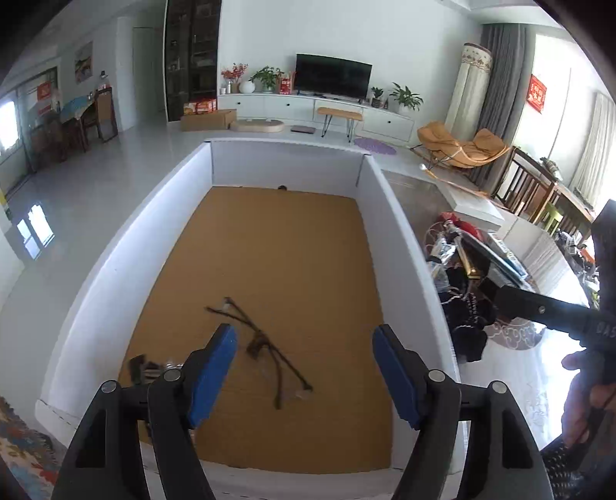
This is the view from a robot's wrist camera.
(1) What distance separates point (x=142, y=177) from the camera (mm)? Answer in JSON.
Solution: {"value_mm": 1639}
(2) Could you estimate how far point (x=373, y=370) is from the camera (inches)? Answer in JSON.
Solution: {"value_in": 9.2}
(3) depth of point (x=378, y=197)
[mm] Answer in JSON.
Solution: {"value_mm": 325}
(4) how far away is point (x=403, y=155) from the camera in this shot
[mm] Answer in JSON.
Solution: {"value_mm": 2306}
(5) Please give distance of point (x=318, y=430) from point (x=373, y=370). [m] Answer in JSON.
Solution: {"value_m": 0.089}
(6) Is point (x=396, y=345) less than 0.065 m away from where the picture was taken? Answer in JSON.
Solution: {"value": false}
